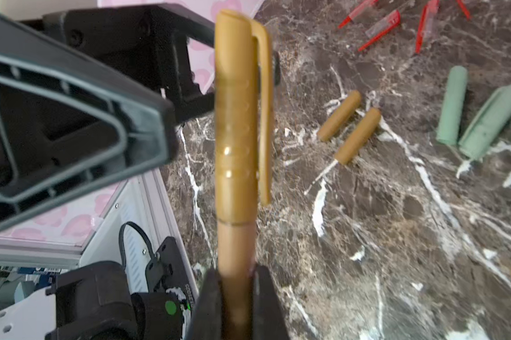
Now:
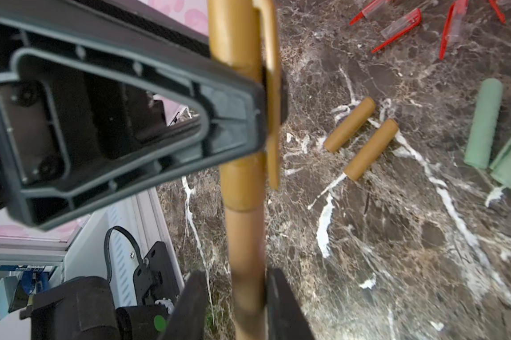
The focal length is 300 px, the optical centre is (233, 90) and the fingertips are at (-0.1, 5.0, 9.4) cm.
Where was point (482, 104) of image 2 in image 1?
[450, 90]
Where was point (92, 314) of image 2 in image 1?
[109, 290]
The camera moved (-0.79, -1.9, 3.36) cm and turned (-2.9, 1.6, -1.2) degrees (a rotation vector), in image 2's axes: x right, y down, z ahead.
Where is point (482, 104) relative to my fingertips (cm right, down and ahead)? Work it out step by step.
Same point in image 1: (450, 90)
Lens distortion: small
Without the rotation = (450, 90) rotated by (2.9, -1.6, 1.2) degrees = (438, 79)
Disparity in x = 438 − 482 = -44 px
Pixels from centre = 438 − 233 = 205 px
Depth = (focal length × move right − pixels from centre × move ahead) / disparity = (300 × (-0.79) − 205 × 3.36) / (-44) = (-237 − 688.8) / (-44) = -925.8 / (-44) = 21.0 cm
Right of the camera ≈ 17.6 cm
Down from the camera ≈ 0.9 cm
Offset = (right, down, depth) − fingertips = (17.6, 0.9, 21.0) − (-0.1, 5.0, 9.4) = (17.7, -4.1, 11.6) cm
Would the fingertips close on that exact spot? no
